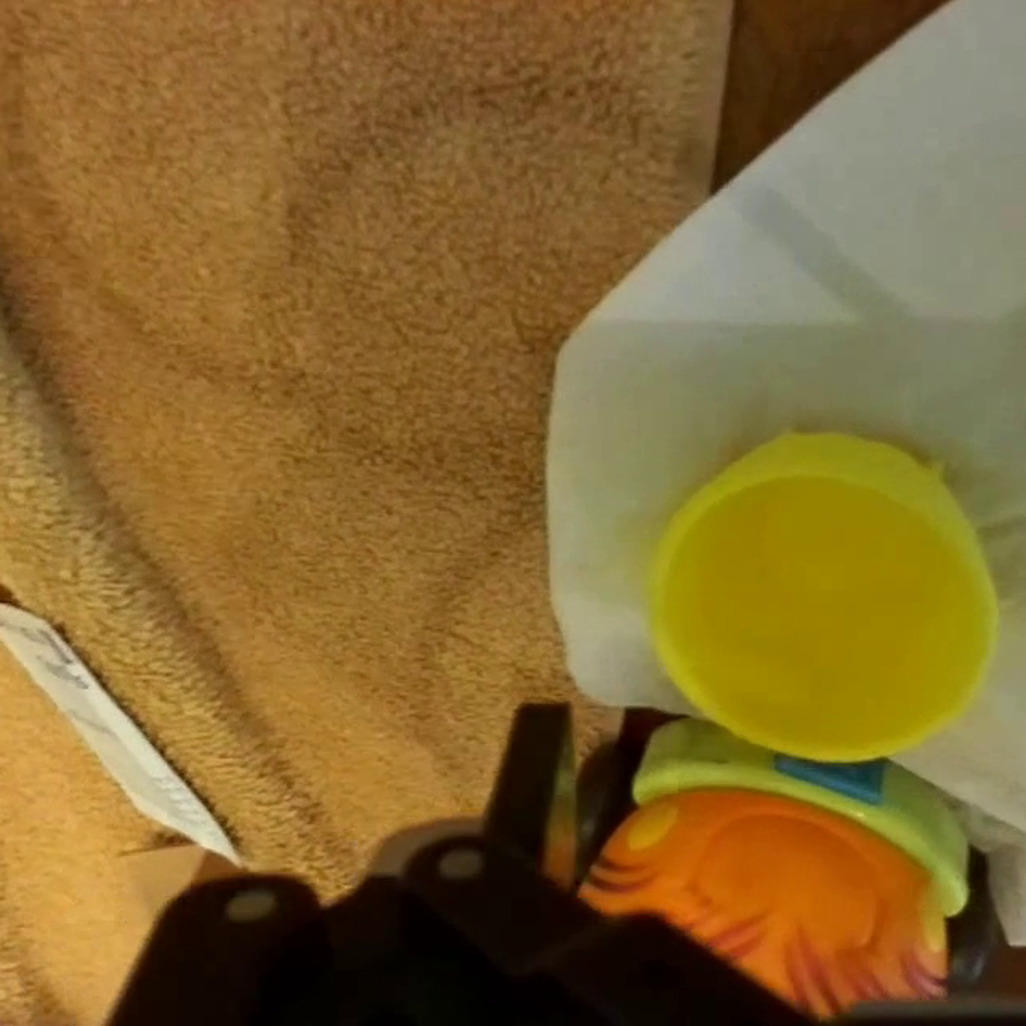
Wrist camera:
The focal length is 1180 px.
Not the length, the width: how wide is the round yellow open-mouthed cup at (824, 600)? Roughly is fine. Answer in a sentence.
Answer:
For the round yellow open-mouthed cup at (824, 600), the width is 6 cm.
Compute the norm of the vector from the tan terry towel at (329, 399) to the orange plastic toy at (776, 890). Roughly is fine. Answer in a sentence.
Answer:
distance from the tan terry towel at (329, 399) to the orange plastic toy at (776, 890) is roughly 13 cm
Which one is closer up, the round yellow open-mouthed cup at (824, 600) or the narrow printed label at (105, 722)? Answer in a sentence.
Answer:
Between the round yellow open-mouthed cup at (824, 600) and the narrow printed label at (105, 722), the one closer to the camera is the round yellow open-mouthed cup.
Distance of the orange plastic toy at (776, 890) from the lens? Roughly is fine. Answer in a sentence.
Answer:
The orange plastic toy at (776, 890) lies at roughly 23 cm from the camera.
